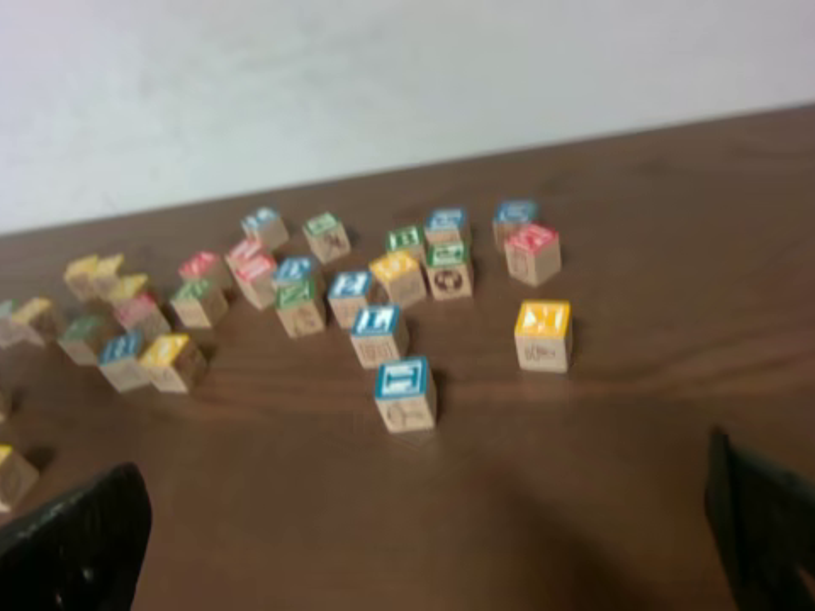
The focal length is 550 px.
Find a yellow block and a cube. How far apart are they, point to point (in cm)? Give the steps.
Yellow block: at (545, 314), depth ≈ 33.7 cm
Cube: at (406, 397), depth ≈ 31.2 cm
Offset in the image plane ≈ 9.7 cm
Depth offset = 33.7 - 31.2 = 2.5 cm
Distance = √(offset in the image plane² + depth offset²) = √(9.7² + 2.5²) = 10.0 cm
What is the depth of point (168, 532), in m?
0.32
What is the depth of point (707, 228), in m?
0.41
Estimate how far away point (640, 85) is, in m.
0.54
